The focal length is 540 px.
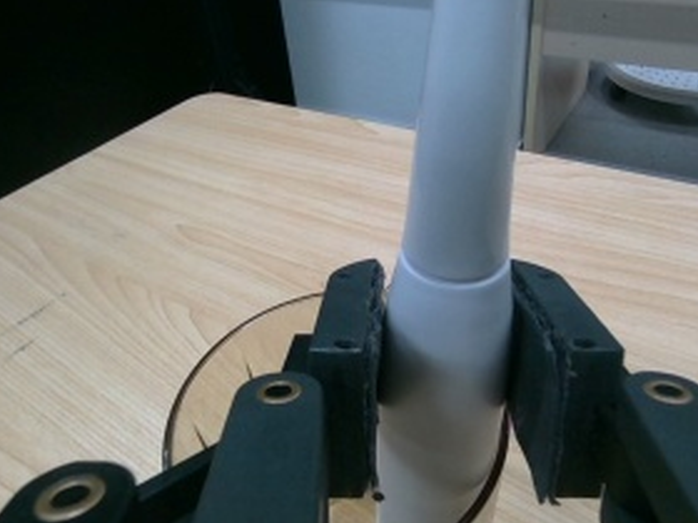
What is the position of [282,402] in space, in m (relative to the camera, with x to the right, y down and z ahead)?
(-0.008, 0.017, 0.068)

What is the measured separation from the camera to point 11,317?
0.325 m

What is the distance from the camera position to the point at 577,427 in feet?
0.235

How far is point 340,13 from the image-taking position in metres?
1.399

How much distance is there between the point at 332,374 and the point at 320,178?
334mm

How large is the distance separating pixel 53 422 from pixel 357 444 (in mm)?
235

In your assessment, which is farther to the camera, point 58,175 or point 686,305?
point 58,175

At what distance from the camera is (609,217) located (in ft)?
1.049

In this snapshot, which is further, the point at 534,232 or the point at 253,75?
the point at 253,75

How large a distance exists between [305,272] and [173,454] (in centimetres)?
21.6

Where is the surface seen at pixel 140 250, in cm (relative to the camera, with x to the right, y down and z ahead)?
(-13.2, -0.7, 35.8)

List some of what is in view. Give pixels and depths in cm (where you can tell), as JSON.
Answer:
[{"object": "grey-and-white electric toothbrush handle", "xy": [454, 222], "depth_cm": 8.0}, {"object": "clear amber glass cup", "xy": [195, 409]}]

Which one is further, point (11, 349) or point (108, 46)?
point (108, 46)

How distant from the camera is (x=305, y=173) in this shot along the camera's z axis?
1.337 ft

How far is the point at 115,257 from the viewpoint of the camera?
355 millimetres

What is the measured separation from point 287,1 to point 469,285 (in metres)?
1.552

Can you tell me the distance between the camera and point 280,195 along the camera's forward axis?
0.387m

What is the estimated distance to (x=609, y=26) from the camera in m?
1.098
